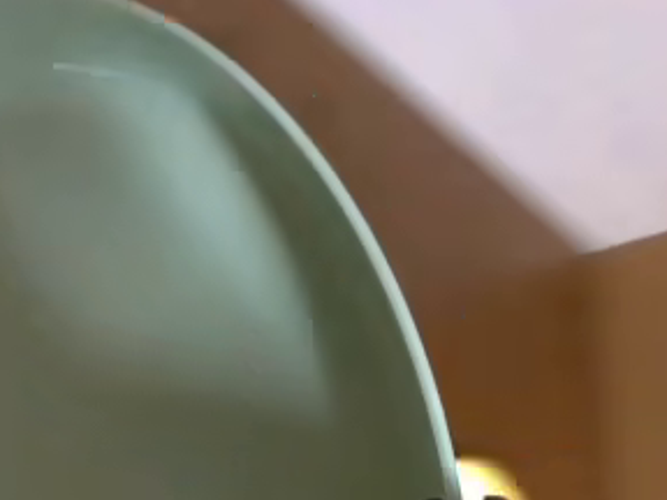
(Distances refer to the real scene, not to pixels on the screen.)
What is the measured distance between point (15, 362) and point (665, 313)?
2.498 ft

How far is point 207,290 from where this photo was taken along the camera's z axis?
0.098 metres

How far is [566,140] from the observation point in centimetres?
65.1

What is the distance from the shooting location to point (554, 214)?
30.40 inches

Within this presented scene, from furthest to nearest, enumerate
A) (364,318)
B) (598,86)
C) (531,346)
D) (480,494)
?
(531,346) > (598,86) > (480,494) > (364,318)

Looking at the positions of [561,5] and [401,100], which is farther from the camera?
[401,100]

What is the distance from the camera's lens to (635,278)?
2.618 ft

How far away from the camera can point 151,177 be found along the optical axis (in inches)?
3.88

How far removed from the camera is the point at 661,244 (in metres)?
0.793

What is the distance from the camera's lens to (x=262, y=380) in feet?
0.319

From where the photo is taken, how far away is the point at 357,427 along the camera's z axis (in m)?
0.094

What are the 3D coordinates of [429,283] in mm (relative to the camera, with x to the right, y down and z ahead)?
(75, 26, 568)

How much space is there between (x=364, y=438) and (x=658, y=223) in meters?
0.767

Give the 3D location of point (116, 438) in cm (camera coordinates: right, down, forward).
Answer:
(-2.8, 2.5, 10.4)

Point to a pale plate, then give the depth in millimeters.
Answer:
(24, 385), 107 millimeters

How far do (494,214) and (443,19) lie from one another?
21.1 centimetres

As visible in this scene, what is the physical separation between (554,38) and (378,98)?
139 millimetres

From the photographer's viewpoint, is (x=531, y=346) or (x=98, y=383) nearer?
(x=98, y=383)
